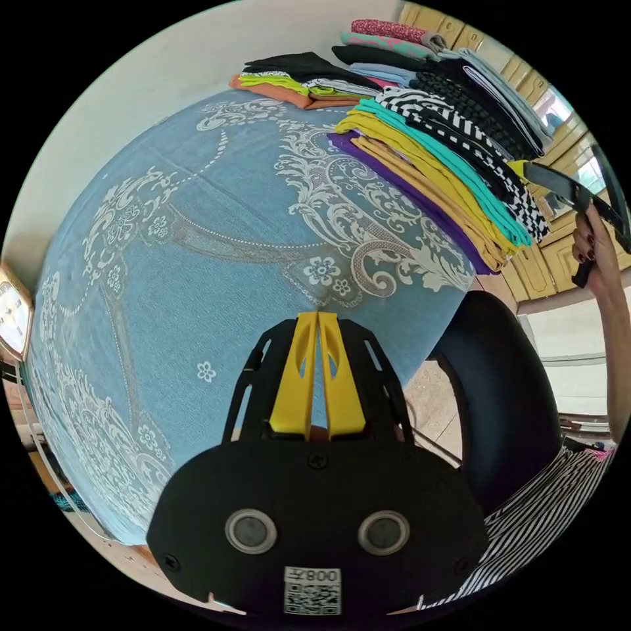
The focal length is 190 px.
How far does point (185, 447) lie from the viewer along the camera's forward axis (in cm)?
16.1

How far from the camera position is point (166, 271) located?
0.620 ft

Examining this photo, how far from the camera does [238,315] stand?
19.3 cm

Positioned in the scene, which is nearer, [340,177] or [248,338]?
[248,338]

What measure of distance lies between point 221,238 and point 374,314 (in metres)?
0.213

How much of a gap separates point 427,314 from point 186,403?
0.318 m

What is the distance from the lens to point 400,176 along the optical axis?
0.227 m

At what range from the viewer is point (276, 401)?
0.069m

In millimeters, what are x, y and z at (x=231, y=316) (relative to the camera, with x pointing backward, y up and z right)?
(-192, 5, -95)

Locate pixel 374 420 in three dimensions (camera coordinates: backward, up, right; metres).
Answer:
(-0.062, -0.038, 0.022)

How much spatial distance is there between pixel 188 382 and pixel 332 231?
0.833 feet

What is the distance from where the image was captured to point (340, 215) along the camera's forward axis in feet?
0.739

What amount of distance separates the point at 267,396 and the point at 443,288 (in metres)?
0.262

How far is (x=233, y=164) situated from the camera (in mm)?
221

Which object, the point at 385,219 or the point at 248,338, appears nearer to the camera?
the point at 248,338

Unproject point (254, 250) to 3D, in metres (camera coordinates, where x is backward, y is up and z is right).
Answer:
(-0.205, 0.084, -0.076)

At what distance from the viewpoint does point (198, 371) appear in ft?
0.584

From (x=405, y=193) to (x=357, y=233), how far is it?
0.131 m

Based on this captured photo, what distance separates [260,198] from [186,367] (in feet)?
0.783

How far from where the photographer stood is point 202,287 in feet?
0.630
